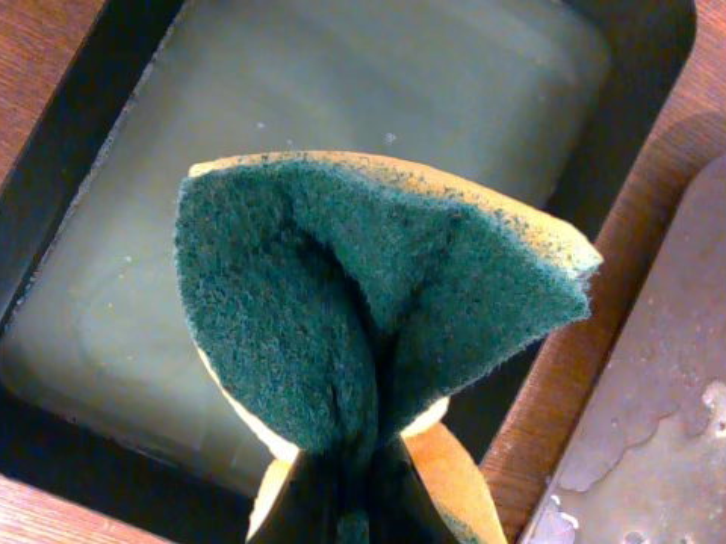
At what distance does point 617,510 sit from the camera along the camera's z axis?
0.802 ft

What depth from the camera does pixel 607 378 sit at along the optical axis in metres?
0.24

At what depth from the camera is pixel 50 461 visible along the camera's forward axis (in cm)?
17.6

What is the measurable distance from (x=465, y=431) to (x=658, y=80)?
16.2cm

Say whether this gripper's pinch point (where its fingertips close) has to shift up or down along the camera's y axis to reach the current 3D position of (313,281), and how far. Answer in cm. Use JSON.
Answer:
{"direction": "up", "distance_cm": 3.2}

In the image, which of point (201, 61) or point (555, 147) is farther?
point (555, 147)

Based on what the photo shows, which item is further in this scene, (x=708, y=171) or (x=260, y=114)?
(x=708, y=171)

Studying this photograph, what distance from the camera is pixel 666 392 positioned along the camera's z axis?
0.25 m

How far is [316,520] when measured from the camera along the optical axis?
0.199 ft

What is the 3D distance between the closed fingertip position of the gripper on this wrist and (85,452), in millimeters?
145

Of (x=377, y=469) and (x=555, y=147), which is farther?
(x=555, y=147)

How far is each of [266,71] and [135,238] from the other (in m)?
0.09

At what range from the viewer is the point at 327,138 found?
20.8 centimetres

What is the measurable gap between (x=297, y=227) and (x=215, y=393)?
0.14 m

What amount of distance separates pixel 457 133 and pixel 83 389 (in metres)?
0.19

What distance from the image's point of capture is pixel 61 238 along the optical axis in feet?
0.62

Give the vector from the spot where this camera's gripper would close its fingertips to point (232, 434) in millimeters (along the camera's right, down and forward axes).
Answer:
(-54, 35, 112)

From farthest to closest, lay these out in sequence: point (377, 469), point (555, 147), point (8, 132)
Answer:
point (555, 147) > point (8, 132) > point (377, 469)

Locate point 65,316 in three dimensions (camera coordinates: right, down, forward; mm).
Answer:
(-117, 18, 192)

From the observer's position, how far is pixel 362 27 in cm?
20.8

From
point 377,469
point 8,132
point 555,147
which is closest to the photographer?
point 377,469

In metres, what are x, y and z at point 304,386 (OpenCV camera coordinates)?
(-0.010, 0.019, 0.081)

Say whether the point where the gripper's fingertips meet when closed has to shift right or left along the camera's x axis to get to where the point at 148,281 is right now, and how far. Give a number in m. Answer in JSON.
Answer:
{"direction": "left", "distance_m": 0.085}

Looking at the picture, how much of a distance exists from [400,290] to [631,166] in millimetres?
151

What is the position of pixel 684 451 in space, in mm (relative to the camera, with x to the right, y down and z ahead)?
(164, 92, 250)

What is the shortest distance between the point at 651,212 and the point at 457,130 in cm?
10.7

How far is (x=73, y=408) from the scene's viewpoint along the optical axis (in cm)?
19.4
